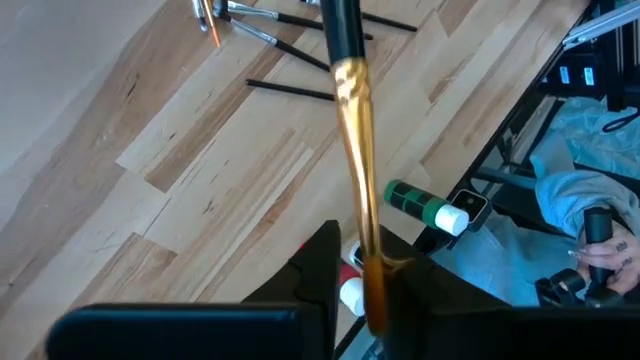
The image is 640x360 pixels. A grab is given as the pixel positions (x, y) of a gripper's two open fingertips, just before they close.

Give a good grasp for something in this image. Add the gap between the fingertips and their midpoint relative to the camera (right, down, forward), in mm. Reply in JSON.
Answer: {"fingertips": [[424, 234], [447, 189]], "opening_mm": 54, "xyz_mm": [124, 32, 352]}

